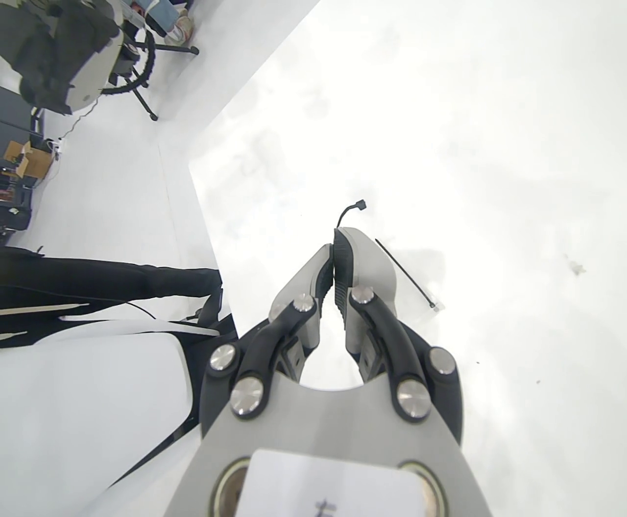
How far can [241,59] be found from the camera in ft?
5.044

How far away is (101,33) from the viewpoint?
150 mm

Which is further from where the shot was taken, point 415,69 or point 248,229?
point 248,229

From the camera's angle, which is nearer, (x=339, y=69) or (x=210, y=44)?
(x=339, y=69)

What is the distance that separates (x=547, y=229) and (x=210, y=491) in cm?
28.5

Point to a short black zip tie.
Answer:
(361, 205)

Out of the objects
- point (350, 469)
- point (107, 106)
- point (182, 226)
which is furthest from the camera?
point (107, 106)

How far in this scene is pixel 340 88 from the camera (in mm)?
326

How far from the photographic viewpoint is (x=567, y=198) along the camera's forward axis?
0.665 ft

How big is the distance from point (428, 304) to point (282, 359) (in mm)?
209

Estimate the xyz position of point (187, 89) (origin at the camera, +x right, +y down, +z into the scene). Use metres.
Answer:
(-1.171, -1.236, 1.769)

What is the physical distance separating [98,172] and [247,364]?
131.71 inches

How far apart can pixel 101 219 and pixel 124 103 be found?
1.203 meters

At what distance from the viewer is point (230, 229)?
15.19 inches

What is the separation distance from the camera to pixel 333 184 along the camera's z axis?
12.16 inches

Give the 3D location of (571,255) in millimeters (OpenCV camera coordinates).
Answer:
(214, 12, 196)

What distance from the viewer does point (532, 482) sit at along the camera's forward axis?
0.611ft

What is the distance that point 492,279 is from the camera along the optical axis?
0.714ft
